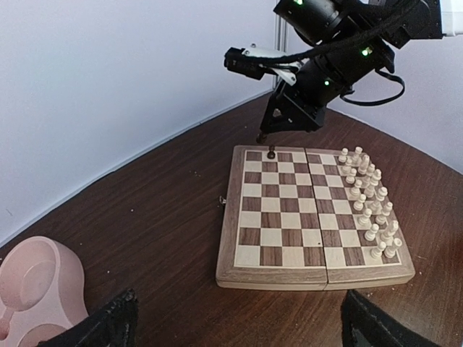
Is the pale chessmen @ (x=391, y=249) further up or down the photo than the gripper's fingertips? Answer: Up
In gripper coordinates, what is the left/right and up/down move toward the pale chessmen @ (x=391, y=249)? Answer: Right: 21.6 centimeters; down: 12.3 centimeters
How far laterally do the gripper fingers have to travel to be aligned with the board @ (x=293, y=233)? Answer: Right: 7.5 centimeters
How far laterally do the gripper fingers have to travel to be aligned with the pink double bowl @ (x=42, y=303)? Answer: Left: 25.4 centimeters
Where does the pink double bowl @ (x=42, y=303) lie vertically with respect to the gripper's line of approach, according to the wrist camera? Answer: Down: 14.7 centimeters
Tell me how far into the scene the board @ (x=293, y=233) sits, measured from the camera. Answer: About 33.6 centimeters
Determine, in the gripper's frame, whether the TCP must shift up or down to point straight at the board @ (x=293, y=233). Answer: Down
